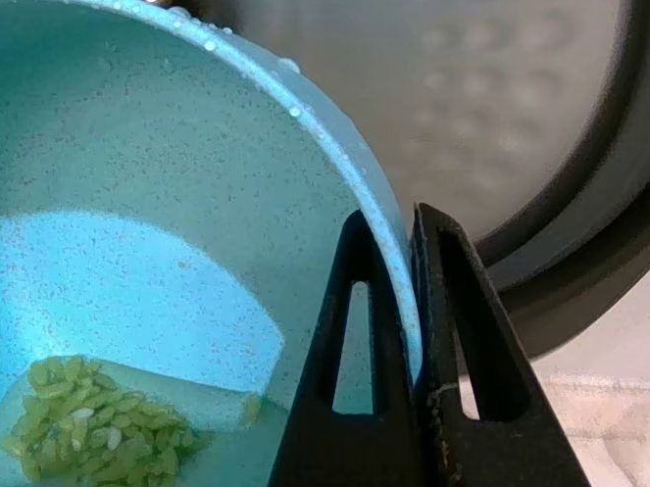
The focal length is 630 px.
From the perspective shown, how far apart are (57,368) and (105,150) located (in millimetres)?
58

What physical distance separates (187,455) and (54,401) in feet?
0.116

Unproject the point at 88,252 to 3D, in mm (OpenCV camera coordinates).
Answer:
(-57, 2, 155)

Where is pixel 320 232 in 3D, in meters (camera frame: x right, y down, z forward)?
(-0.001, -0.002, 0.145)

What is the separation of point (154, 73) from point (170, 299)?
0.057m

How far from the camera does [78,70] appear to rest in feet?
0.416

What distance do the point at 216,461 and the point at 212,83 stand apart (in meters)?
0.092

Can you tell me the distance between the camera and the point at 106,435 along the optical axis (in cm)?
15.6

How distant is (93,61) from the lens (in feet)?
0.412

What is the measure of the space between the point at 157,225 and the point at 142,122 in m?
0.027

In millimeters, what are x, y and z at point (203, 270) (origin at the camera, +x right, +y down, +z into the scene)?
(-30, 7, 157)

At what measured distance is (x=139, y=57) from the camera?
0.126 metres

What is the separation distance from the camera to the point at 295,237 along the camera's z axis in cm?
14.8

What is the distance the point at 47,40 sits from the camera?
0.118 m

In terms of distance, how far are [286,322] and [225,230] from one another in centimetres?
2.8

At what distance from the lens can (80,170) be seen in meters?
0.145

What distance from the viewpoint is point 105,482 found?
0.152m

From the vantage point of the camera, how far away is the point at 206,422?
0.530 feet
